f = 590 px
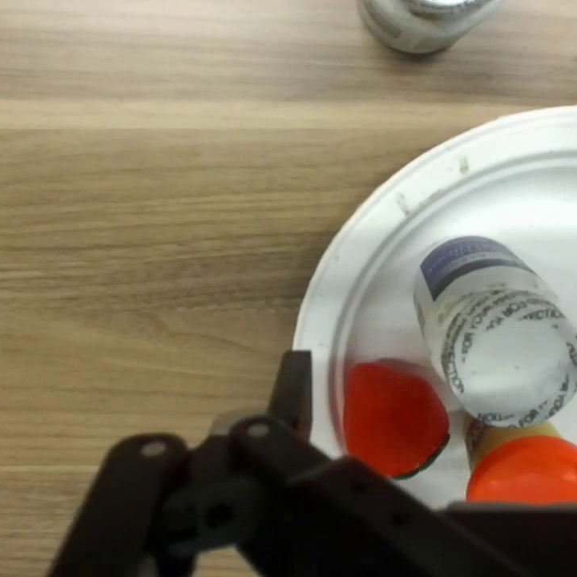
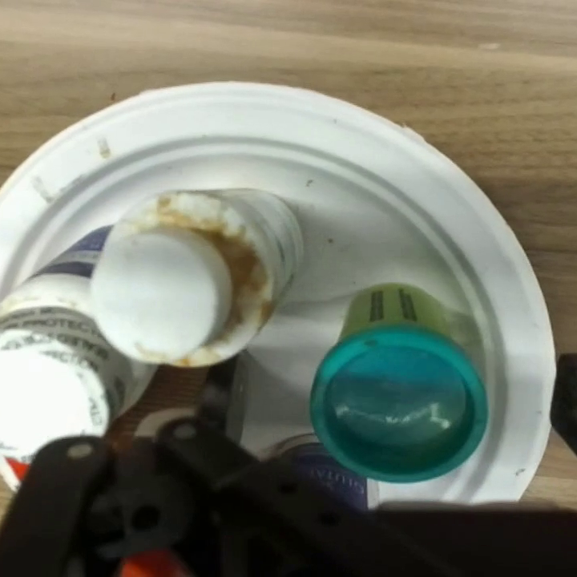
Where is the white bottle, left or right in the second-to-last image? Right
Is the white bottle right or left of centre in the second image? Left
